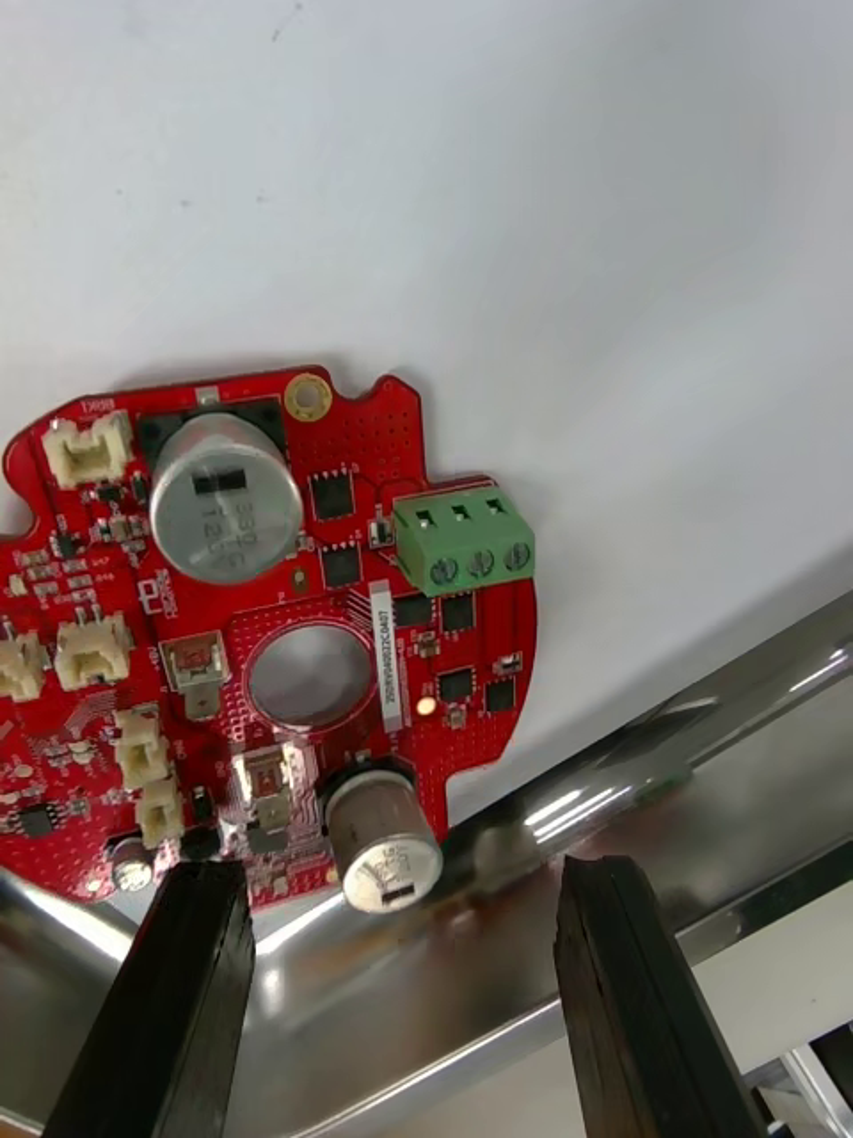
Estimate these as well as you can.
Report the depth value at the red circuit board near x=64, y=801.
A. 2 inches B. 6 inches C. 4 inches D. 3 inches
C
